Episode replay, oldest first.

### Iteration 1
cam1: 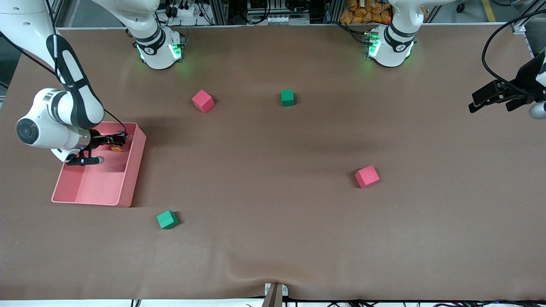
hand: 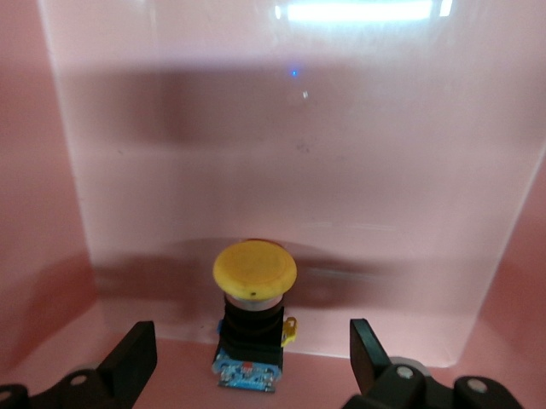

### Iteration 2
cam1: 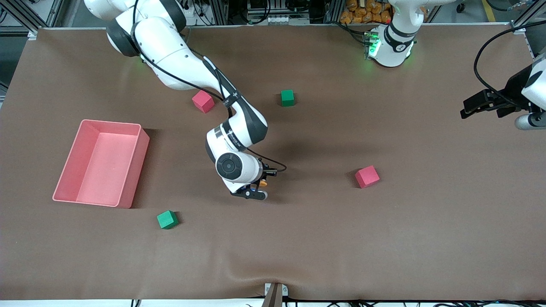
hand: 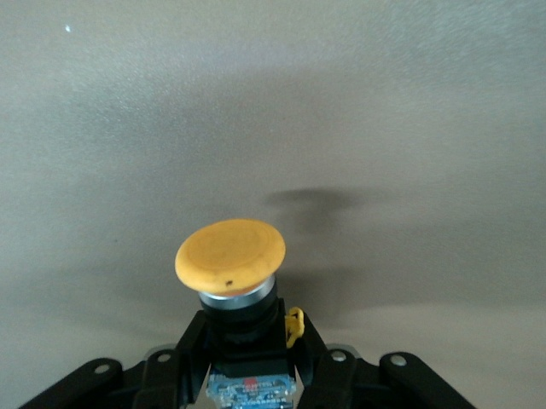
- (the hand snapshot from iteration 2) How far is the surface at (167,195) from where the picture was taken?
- The camera is 16.6 centimeters from the surface at (167,195).
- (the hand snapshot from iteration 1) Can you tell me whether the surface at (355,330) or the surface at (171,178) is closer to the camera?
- That's the surface at (355,330).
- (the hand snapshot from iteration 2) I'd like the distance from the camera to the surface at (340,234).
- The camera is 16.1 centimeters from the surface at (340,234).
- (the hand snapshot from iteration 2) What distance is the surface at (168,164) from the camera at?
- It's 16.0 centimeters away.
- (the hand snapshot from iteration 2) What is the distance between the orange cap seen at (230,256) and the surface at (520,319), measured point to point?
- 15.3 centimeters or so.
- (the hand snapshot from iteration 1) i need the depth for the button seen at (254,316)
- About 15.8 centimeters.
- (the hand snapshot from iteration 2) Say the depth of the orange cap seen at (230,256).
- Estimated at 11.9 centimeters.
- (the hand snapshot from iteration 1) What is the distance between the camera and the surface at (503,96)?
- Close to 13.6 centimeters.
